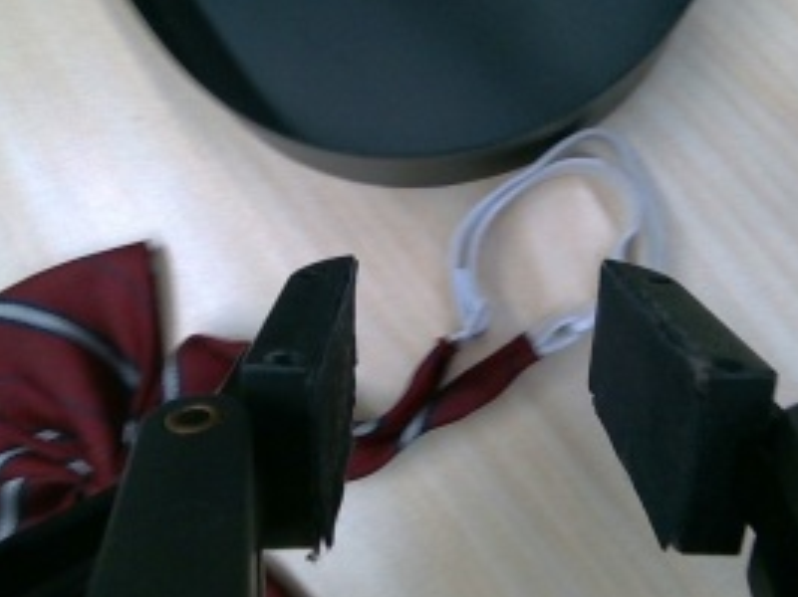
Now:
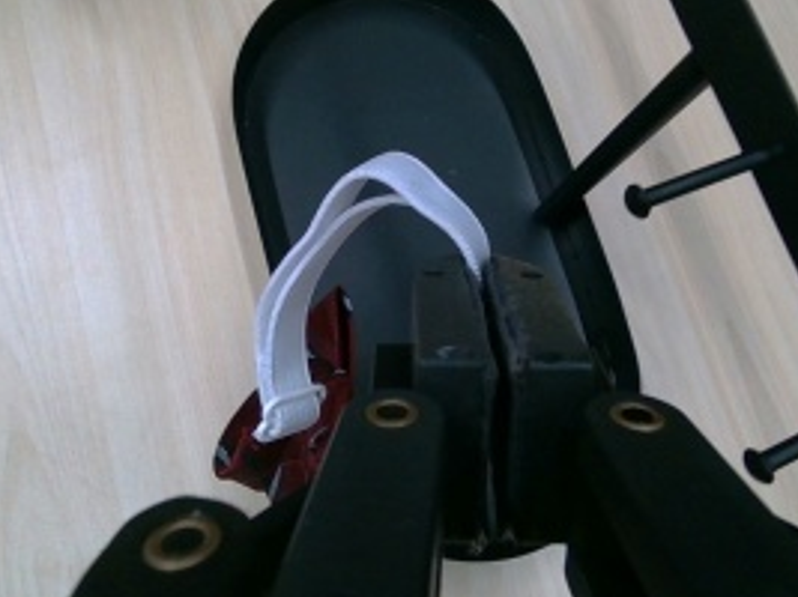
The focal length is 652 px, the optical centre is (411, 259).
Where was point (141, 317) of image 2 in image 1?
out of view
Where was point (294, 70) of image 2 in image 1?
out of view
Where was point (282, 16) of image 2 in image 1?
out of view
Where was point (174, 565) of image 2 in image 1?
on the gripper
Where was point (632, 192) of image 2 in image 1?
moved
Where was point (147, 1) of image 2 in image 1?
out of view
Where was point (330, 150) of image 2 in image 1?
out of view
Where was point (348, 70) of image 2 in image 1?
out of view
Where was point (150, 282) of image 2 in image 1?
out of view
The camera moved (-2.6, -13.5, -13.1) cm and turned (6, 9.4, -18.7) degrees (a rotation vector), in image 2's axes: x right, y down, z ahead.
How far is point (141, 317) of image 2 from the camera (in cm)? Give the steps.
Same point in image 1: out of view, so can't triangulate
Depth ≈ 31.2 cm
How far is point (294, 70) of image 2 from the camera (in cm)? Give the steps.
Same point in image 1: out of view, so can't triangulate
Depth ≈ 34.8 cm
